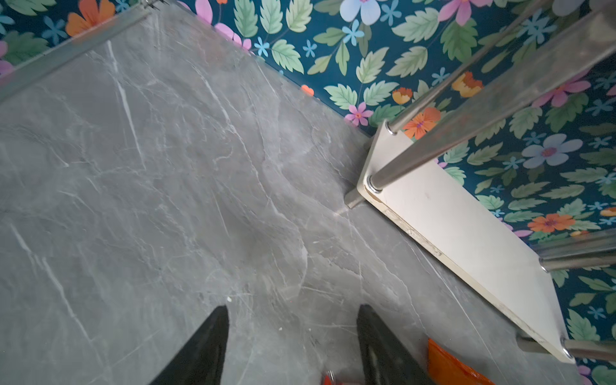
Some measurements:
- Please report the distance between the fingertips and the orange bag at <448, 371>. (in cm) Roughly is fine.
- Approx. 34 cm.
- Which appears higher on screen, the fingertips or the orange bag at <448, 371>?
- The fingertips.
